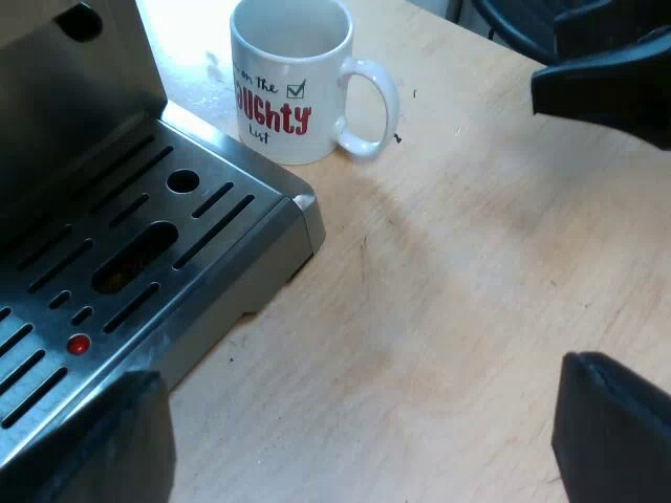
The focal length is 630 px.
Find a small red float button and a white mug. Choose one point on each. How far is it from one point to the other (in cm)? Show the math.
Small red float button: at (78, 343), depth ~ 31.3 cm
White mug: at (294, 80), depth ~ 40.2 cm
Offset across the image ~ 18.4 cm
Depth offset = 40.2 - 31.3 = 8.9 cm
Straight-line distance = sqrt(offset across the image**2 + depth offset**2) = sqrt(18.4**2 + 8.9**2) = 20.4 cm
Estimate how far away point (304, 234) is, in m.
0.39
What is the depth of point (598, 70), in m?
0.29
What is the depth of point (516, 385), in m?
0.38
